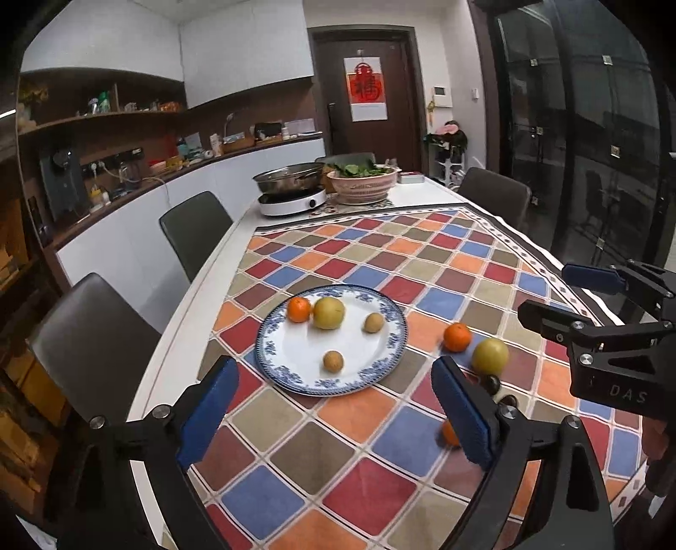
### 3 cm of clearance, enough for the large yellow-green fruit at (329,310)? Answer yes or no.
No.

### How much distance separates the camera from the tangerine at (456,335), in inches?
12.0 in.

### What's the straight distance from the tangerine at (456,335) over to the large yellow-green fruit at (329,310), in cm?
17.6 cm.

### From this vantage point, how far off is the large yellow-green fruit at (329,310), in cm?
36.3 cm.

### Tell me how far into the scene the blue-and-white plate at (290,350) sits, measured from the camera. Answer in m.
0.355 m.

